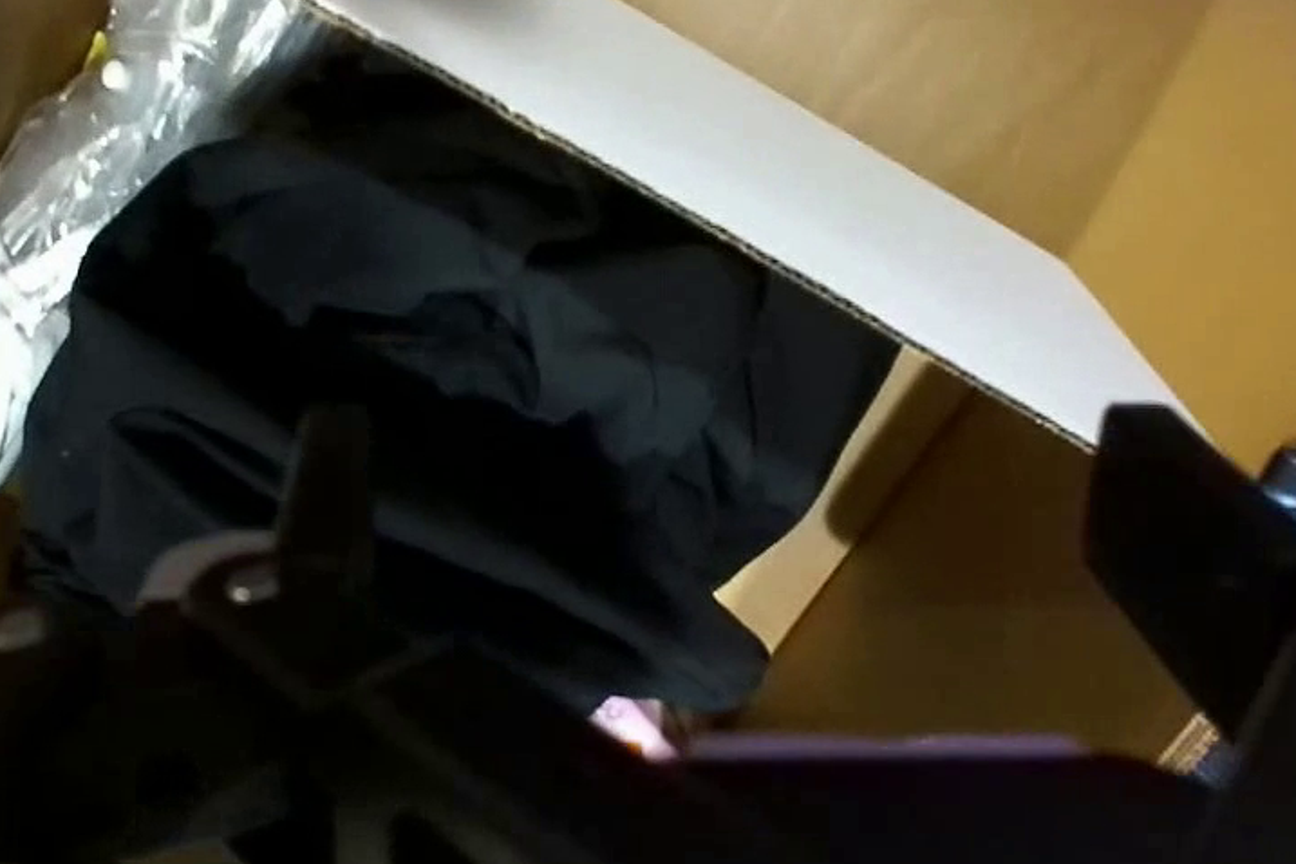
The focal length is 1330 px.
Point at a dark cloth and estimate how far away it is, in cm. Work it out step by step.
Location: (389, 261)
Opposite edges: (80, 278), (779, 535)
Size in the image = √((779 - 80)² + (535 - 278)²) = 745 px
True size ≈ 26.7 cm
Distance = focal length × true size / size in the image = 1330 × 26.7 / 745 = 47.7 cm
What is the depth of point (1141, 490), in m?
0.150
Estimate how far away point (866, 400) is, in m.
0.486
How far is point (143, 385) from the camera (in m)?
0.410
